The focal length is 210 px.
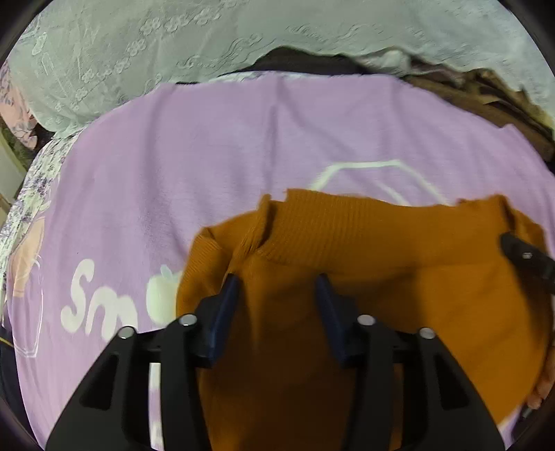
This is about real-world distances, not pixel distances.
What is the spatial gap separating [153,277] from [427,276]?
7.07 inches

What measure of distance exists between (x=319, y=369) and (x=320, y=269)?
0.056 meters

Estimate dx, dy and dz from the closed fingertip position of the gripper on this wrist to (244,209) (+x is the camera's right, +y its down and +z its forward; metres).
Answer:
(-0.024, -0.049, 0.033)

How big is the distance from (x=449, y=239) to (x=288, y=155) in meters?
0.147

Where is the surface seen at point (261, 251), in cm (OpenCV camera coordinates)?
(-0.8, 1.3, 11.5)

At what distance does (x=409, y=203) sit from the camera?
0.495ft

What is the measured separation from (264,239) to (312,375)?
79 mm

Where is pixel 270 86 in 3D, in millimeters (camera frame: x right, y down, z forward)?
(-8, -177, 227)

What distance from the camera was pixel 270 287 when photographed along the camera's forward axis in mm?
108

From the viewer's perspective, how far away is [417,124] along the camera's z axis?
0.172 metres

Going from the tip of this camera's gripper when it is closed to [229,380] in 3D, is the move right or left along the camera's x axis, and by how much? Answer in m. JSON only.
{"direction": "left", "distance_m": 0.024}

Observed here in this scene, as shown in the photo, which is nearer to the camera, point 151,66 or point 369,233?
point 369,233

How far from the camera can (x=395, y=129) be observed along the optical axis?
6.81 inches

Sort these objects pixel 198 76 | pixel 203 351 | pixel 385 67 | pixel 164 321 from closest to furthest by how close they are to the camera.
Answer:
pixel 203 351 → pixel 164 321 → pixel 385 67 → pixel 198 76

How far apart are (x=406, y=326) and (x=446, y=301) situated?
34mm

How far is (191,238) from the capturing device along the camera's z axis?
149 mm

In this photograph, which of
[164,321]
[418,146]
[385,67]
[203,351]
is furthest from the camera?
[385,67]

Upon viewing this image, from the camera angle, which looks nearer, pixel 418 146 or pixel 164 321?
pixel 164 321

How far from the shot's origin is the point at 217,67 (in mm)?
334

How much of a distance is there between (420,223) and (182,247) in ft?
0.546

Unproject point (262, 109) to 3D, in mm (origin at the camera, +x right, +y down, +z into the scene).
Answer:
(-15, -128, 206)

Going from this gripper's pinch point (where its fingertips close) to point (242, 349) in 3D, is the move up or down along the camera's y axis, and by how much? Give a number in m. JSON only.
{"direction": "down", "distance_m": 0.027}

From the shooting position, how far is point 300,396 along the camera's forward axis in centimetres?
8.5

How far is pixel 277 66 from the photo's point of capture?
0.331m

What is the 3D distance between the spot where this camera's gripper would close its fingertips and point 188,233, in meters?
0.074

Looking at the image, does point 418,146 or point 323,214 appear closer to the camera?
point 323,214

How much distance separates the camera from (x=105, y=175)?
202mm
